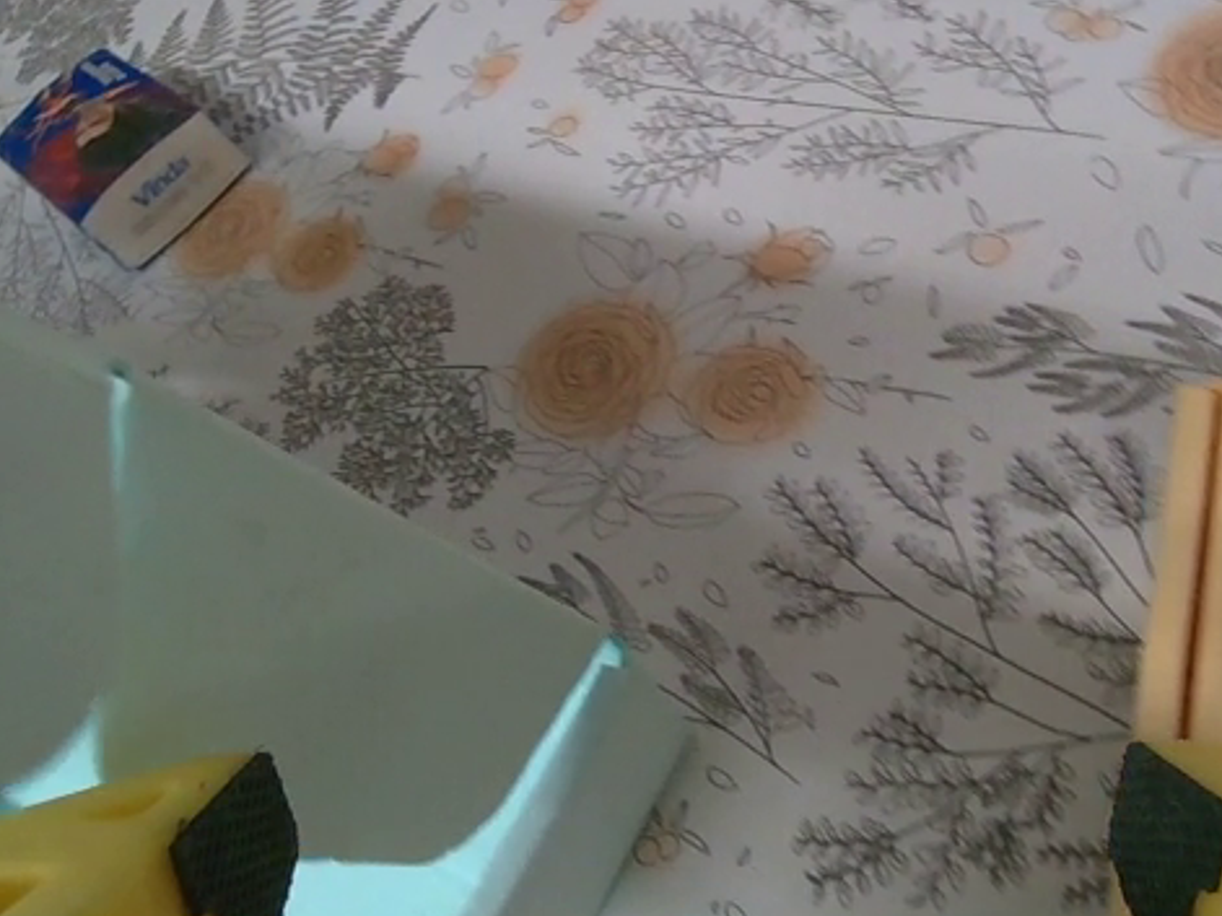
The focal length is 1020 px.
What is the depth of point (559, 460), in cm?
23.9
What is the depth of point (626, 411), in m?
0.240
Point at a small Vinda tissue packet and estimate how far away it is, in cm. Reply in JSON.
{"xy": [118, 149], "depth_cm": 30.7}
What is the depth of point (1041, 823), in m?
0.172
